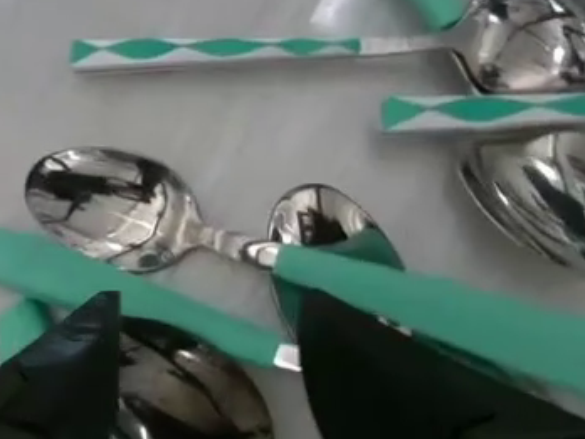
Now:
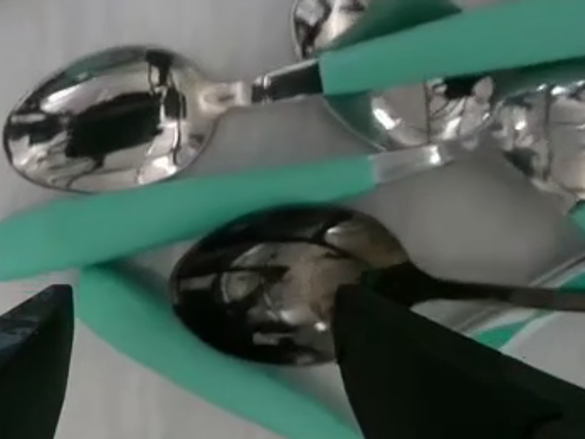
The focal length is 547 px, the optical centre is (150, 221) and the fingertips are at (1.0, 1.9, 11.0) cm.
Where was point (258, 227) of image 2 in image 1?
[166, 337]
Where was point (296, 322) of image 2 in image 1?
out of view
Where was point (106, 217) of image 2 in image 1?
[66, 268]
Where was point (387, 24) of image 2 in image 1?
[347, 250]
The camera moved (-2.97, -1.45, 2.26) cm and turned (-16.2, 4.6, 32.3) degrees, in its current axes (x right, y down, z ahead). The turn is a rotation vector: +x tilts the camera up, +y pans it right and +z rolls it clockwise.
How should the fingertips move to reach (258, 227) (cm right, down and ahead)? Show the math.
Match in image 1: (166, 337)
Lens distortion: small
Corrected for the turn = (166, 337) rotated by (16.2, -4.6, -32.3) degrees = (140, 174)
Shift in x = 140 - 258 = -118 px
Pixels from centre = 140 - 150 = -10 px
Depth = (focal length · move right - pixels from centre · move ahead) / shift = (547 · (-2.97) - (-10) · 2.26) / (-118) = (-1624.59 - (-22.6)) / (-118) = -1601.99 / (-118) = 13.6 cm
Right of the camera = (x - centre x) · depth / focal length = (258 - 150) · 13.6 / 547 = 2.7 cm
Down from the camera = (y - centre y) · depth / focal length = (227 - 221) · 13.6 / 547 = 0.1 cm
Offset = (right, down, depth) - fingertips = (2.7, 0.1, 13.6) - (1.0, 1.9, 11.0) = (1.7, -1.8, 2.6) cm
Between the fingers? no
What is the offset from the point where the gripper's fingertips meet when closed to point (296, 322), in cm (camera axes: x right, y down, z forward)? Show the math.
Match in image 1: out of view, so can't triangulate
Depth by eye ≈ 14.2 cm
Right of the camera = (x - centre x) · depth / focal length = (296 - 150) · 14.2 / 547 = 3.8 cm
Down from the camera = (y - centre y) · depth / focal length = (322 - 221) · 14.2 / 547 = 2.6 cm
Offset = (right, down, depth) - fingertips = (3.8, 2.6, 14.2) - (1.0, 1.9, 11.0) = (2.8, 0.7, 3.2) cm
Between the fingers? no
